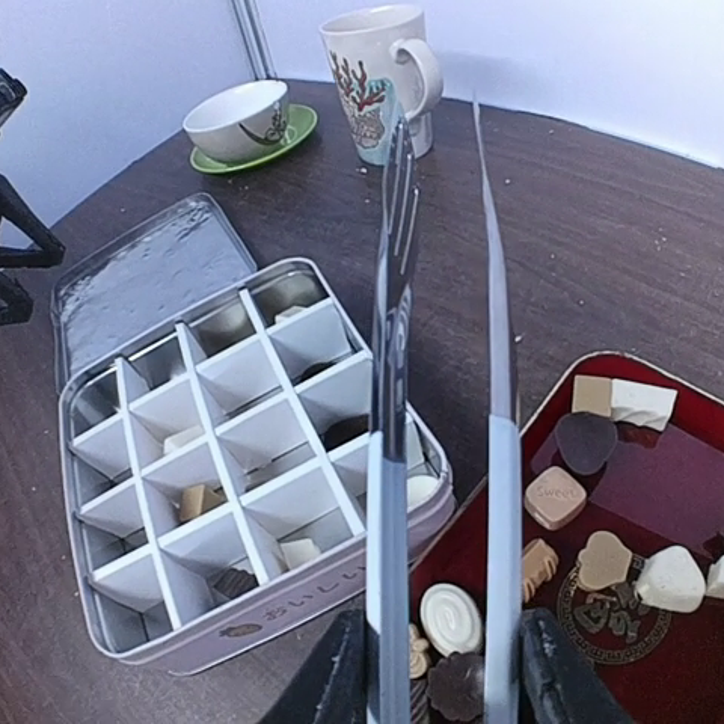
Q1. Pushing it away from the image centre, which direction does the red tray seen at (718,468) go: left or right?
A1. right

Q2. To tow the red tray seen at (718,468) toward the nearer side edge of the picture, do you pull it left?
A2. no

